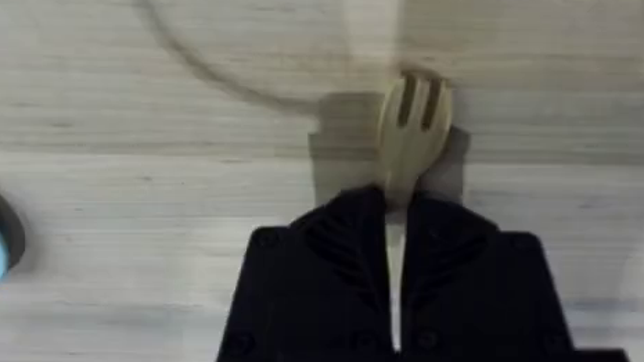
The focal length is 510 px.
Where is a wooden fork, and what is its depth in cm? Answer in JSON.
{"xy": [417, 104], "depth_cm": 17.8}
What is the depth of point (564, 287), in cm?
24.0
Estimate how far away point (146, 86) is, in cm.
18.0
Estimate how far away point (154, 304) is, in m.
0.254
